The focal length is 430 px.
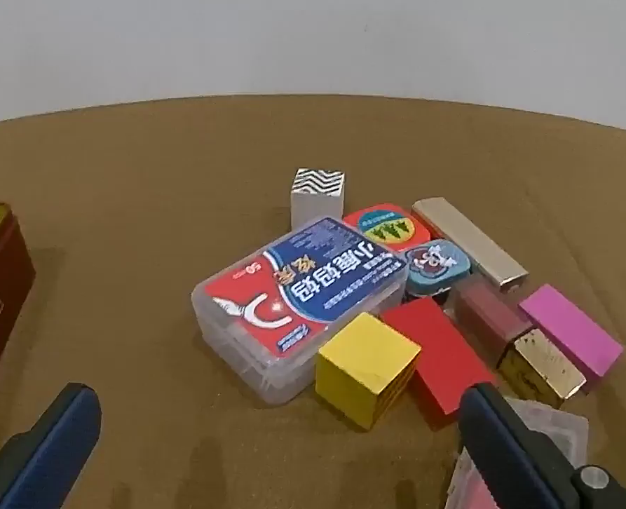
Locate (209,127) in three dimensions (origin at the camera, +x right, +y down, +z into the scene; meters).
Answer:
(-0.099, -0.124, 0.398)

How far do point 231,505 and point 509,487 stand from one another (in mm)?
105

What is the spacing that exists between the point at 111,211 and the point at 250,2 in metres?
0.307

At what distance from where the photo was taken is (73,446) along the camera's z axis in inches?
3.18

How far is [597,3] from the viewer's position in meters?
0.395

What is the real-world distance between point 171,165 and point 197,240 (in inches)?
4.44

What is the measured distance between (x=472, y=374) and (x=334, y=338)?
2.62 inches

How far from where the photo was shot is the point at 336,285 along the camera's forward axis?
0.194 m

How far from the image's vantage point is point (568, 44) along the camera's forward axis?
0.443 meters

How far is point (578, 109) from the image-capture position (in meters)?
0.500

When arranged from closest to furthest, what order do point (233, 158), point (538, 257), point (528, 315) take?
point (528, 315)
point (538, 257)
point (233, 158)

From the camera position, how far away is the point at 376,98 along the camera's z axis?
0.468 m

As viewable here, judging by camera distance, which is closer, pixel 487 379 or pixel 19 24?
pixel 487 379

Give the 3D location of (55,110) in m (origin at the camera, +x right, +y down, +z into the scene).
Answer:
(-0.357, -0.205, 0.496)

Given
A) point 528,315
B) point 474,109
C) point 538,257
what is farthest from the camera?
point 474,109

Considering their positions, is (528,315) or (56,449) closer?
(56,449)

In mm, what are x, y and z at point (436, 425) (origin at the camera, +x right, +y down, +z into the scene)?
(54, 72, 167)

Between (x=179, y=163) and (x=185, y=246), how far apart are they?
0.383 ft

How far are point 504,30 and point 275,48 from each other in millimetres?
288

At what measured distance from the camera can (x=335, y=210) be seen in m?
0.265

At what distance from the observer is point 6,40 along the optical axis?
0.422m

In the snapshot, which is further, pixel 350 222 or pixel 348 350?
pixel 350 222

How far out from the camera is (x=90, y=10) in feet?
1.366
